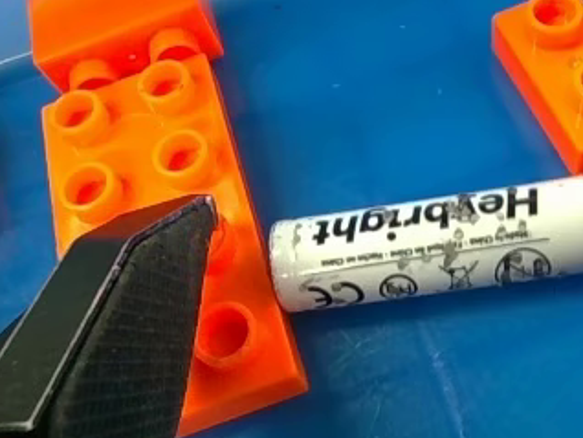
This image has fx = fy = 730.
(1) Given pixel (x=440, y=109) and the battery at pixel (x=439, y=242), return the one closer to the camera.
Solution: the battery at pixel (x=439, y=242)
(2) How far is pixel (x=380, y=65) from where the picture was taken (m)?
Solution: 0.14 meters
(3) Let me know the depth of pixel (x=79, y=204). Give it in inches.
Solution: 5 inches
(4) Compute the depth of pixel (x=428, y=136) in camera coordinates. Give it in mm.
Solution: 135 millimeters
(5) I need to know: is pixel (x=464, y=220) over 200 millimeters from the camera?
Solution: no
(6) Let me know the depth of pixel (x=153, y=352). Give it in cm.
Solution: 8 centimeters
